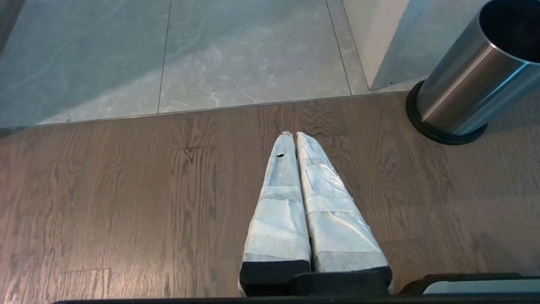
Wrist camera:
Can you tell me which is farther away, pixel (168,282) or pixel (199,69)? Pixel (199,69)
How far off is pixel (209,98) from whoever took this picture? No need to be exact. About 87 cm
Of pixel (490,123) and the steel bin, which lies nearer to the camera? The steel bin
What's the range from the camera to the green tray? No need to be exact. I can't answer that: there isn't a green tray in the photo.
